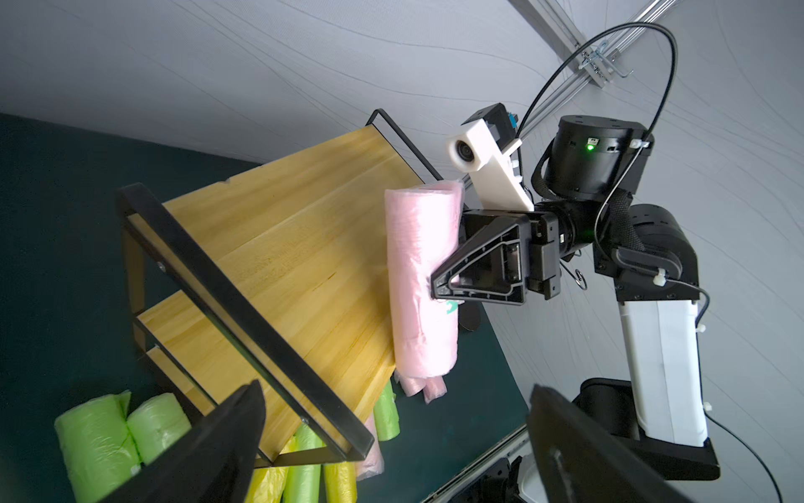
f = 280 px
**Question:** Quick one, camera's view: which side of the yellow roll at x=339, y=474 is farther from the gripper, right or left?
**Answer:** Left.

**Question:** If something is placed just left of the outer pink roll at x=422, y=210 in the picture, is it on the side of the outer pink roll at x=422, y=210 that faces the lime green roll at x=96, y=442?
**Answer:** Yes.

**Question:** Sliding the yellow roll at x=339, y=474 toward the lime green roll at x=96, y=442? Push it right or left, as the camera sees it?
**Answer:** Left.

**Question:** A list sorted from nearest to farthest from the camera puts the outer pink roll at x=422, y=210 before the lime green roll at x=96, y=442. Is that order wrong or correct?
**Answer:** Correct.

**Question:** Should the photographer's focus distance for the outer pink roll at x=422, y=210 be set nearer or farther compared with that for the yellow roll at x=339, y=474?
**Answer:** Nearer.

